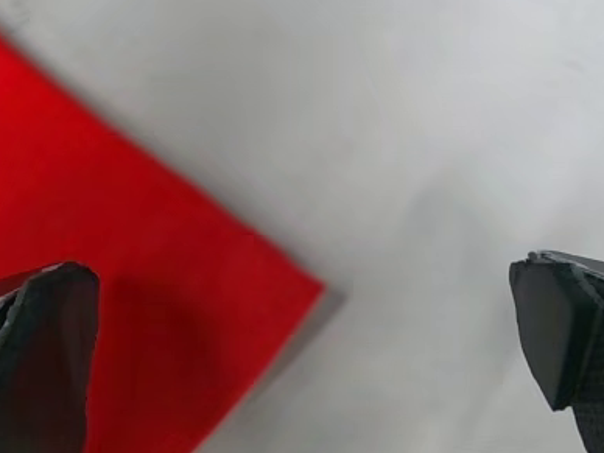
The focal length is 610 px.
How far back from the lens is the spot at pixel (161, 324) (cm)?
10.8 centimetres
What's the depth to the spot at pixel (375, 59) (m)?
0.142 metres
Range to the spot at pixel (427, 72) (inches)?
5.7 inches
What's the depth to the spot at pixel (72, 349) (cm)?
8.2 centimetres
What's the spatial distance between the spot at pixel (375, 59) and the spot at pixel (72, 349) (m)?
0.096 metres
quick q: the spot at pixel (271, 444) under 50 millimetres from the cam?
no
